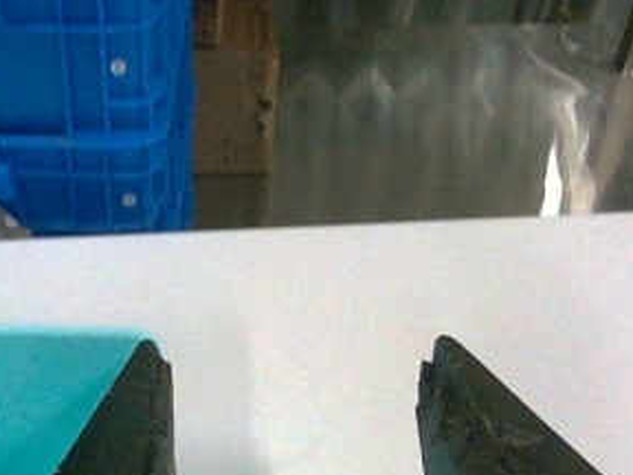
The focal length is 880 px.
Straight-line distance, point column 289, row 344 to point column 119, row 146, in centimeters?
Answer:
18.6 centimeters
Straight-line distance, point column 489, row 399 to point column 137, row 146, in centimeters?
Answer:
52.8 centimeters
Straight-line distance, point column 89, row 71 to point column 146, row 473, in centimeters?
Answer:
52.5 centimeters
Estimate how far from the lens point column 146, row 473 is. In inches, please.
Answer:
3.1 inches
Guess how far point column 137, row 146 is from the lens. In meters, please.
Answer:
0.596 meters
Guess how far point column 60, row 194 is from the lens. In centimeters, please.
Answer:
61.8 centimeters
